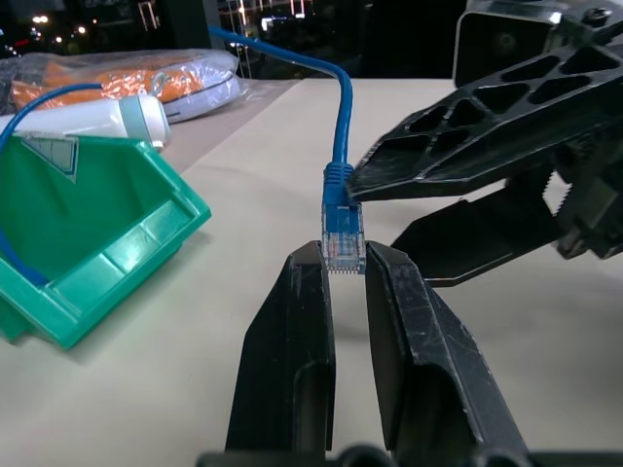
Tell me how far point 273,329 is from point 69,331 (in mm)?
152

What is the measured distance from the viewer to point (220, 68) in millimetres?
532

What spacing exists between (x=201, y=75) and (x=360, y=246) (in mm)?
491

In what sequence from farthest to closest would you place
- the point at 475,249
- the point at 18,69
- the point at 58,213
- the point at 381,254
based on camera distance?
the point at 18,69
the point at 58,213
the point at 475,249
the point at 381,254

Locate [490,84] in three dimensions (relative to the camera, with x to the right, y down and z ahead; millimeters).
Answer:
(50, -42, 104)

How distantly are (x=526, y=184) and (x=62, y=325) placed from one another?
0.690 feet

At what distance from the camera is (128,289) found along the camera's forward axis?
0.667 feet

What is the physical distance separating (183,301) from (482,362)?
193 mm

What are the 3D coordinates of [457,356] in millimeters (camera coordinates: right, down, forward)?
(24, 19, 61)

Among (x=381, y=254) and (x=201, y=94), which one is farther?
(x=201, y=94)

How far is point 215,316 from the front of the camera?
0.212 metres

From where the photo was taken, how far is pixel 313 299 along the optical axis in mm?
70

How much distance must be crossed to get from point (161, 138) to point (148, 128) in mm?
18

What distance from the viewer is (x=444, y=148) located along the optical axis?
99mm

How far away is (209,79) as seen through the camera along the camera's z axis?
1.674ft

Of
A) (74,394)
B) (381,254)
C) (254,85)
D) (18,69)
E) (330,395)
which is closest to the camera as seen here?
(330,395)

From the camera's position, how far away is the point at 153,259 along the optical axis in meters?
0.217

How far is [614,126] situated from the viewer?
10.2cm

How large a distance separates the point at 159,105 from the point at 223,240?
22.6 centimetres

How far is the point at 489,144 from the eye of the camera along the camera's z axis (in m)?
0.094

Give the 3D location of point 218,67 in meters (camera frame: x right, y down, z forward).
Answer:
(-0.126, -0.237, 0.532)

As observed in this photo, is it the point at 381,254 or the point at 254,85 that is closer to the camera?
the point at 381,254

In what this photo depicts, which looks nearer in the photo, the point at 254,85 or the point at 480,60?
the point at 480,60
